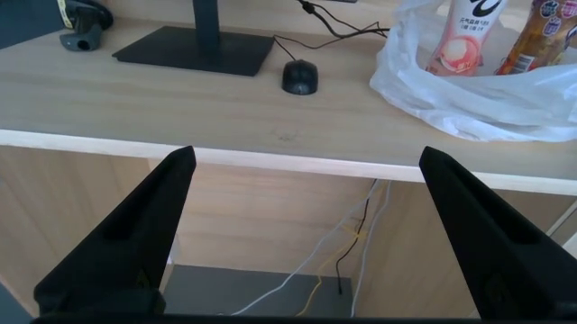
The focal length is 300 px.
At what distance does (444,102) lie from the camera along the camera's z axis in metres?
0.338

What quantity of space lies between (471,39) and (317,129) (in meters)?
0.256

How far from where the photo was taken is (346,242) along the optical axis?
106.0 centimetres

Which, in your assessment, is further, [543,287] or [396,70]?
[396,70]

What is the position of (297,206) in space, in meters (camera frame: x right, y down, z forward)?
(0.026, 0.123, 0.991)

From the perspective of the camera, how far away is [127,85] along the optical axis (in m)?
0.379

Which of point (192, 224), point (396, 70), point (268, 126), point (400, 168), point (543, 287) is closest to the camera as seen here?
point (543, 287)

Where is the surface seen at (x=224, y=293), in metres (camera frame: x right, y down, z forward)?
(-0.253, 0.480, 1.141)

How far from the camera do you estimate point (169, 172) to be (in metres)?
0.107

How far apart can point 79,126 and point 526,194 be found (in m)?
0.548

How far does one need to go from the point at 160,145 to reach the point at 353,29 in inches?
22.38

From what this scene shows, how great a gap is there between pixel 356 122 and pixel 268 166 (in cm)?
13.1

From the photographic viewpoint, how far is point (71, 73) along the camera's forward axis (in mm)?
398

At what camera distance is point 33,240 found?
0.539 metres

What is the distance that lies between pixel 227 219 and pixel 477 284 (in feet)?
3.297

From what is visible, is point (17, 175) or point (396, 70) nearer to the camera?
point (396, 70)

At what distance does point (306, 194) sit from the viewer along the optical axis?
95.3cm

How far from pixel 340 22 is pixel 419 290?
63.1cm

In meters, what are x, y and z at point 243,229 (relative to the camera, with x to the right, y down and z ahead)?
(-0.168, 0.216, 1.075)

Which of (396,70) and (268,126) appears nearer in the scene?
(268,126)

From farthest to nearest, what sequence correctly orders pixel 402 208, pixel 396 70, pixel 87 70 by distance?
pixel 402 208
pixel 87 70
pixel 396 70

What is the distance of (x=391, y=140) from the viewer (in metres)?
0.324

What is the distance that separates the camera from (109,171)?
2.342 ft
